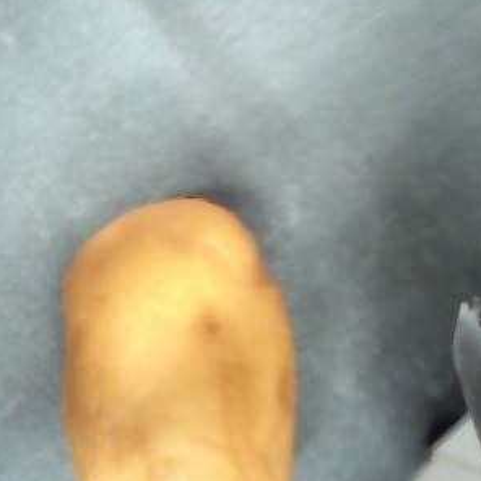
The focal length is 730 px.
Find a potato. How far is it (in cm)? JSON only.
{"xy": [179, 392], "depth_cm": 16.2}
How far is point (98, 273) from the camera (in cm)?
18.2
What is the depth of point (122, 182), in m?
0.23
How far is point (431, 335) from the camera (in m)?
0.25
